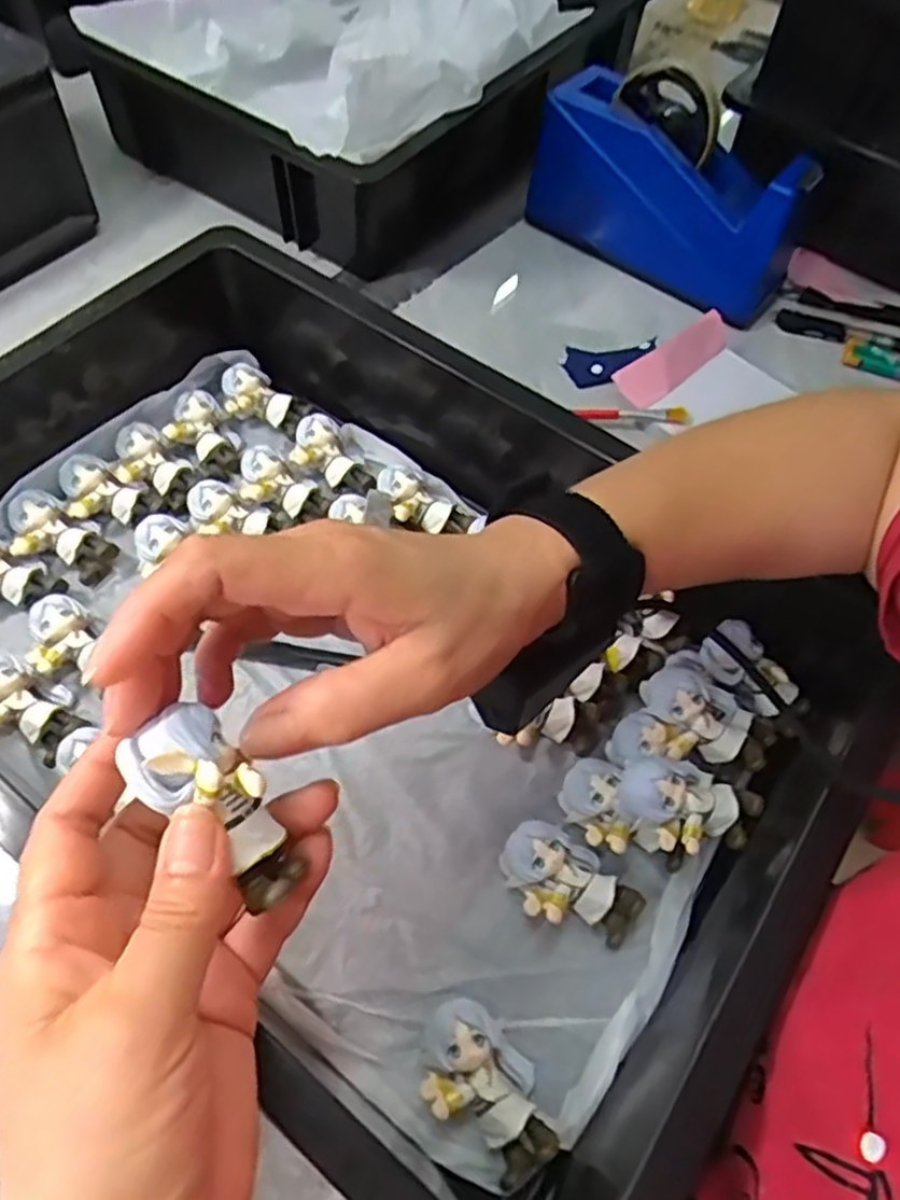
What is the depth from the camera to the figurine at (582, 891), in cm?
33.6
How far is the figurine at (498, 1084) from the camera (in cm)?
29.5
